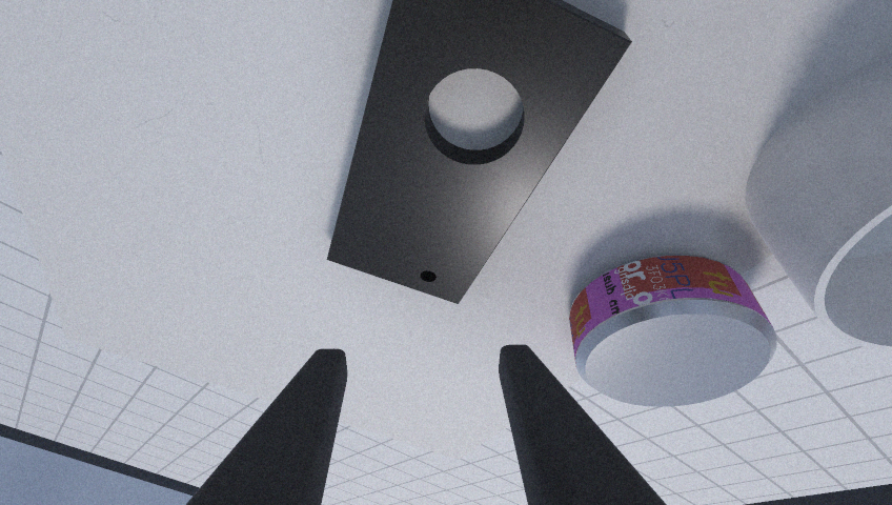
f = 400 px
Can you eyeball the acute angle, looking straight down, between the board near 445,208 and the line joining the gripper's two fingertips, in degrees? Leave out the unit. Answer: 71
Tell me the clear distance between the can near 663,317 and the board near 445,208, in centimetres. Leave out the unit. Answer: 5.3
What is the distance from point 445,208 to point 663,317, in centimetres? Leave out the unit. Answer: 10.0
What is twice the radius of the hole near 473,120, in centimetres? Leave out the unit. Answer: 3.5
